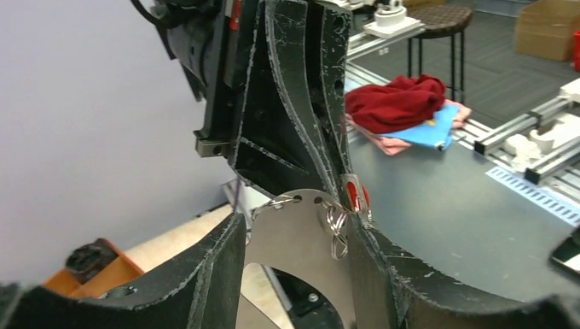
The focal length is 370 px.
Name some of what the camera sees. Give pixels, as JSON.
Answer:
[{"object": "keyring", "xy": [304, 243]}]

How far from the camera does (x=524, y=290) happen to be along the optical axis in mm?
515

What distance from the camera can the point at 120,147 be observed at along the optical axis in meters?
0.74

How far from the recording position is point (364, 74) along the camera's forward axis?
1.20 metres

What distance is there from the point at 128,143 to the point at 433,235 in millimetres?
608

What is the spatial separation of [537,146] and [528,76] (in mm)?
2128

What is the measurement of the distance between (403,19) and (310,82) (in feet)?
4.36

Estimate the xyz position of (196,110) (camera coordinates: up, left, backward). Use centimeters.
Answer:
(11.1, 19.4, -77.2)

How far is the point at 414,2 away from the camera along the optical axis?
11.556 ft

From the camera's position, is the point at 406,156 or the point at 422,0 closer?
the point at 406,156

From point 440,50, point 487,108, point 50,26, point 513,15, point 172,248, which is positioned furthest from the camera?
point 513,15

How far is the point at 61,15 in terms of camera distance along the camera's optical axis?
60.7cm

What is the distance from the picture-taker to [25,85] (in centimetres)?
62.7

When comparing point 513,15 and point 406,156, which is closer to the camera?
point 406,156

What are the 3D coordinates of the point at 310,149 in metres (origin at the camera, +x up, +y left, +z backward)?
(0.007, -0.010, -0.181)

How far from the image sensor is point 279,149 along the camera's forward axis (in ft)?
0.67

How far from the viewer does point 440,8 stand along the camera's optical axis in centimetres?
194.2

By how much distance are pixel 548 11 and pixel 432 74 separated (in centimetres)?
91.2
